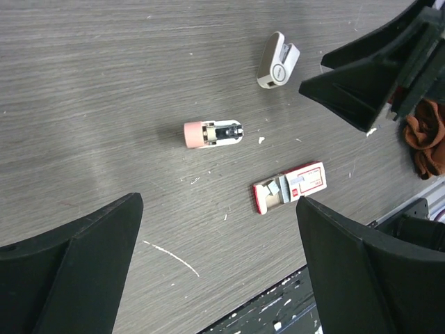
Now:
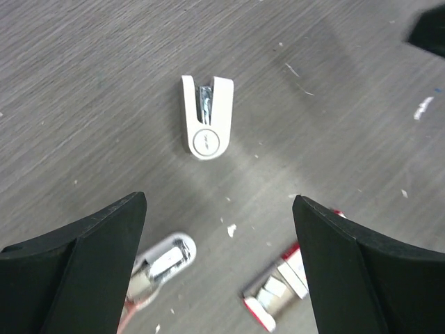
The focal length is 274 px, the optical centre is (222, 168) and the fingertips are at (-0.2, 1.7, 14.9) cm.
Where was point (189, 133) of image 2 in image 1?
[272, 62]
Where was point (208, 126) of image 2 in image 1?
[282, 65]
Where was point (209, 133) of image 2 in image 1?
[282, 69]
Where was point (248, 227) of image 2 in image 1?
[270, 143]
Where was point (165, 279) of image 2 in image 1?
[220, 143]
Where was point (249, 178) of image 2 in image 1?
[282, 115]
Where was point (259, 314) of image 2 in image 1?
[260, 200]
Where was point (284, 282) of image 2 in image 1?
[279, 187]
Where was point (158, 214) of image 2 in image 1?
[227, 104]
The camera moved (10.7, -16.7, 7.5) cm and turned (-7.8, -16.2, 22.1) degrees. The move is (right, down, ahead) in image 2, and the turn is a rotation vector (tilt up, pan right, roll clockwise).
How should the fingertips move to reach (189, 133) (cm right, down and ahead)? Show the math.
Same point in image 1: (272, 62)
Lens distortion: small
Without the rotation = (272, 62) rotated by (7.8, 16.2, -22.1) degrees = (303, -22)
Disparity in y = -22 - 133 = -155 px
Pixels from centre = -22 - 168 = -190 px
Depth = (focal length × move down - pixels from centre × move ahead) / disparity = (274 × (-16.7) - (-190) × 7.5) / (-155) = (-4575.8 - (-1425)) / (-155) = -3150.8 / (-155) = 20.3 cm
Right of the camera = (x - centre x) × depth / focal length = (189 - 222) × 20.3 / 274 = -2.4 cm
Down from the camera = (y - centre y) × depth / focal length = (133 - 168) × 20.3 / 274 = -2.6 cm
Offset = (right, down, depth) - fingertips = (-2.4, -2.6, 20.3) - (-0.2, 1.7, 14.9) = (-2.2, -4.3, 5.4) cm
Would closing now pinch that exact spot? no
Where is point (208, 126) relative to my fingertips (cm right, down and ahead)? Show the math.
Same point in image 1: (282, 65)
Lens distortion: small
Without the rotation = (282, 65) rotated by (7.8, 16.2, -22.1) degrees = (316, -26)
Disparity in y = -26 - 126 = -152 px
Pixels from centre = -26 - 168 = -194 px
Depth = (focal length × move down - pixels from centre × move ahead) / disparity = (274 × (-16.7) - (-194) × 7.5) / (-152) = (-4575.8 - (-1455)) / (-152) = -3120.8 / (-152) = 20.5 cm
Right of the camera = (x - centre x) × depth / focal length = (208 - 222) × 20.5 / 274 = -1.0 cm
Down from the camera = (y - centre y) × depth / focal length = (126 - 168) × 20.5 / 274 = -3.1 cm
Offset = (right, down, depth) - fingertips = (-1.0, -3.1, 20.5) - (-0.2, 1.7, 14.9) = (-0.8, -4.8, 5.6) cm
Would closing now pinch that exact spot? no
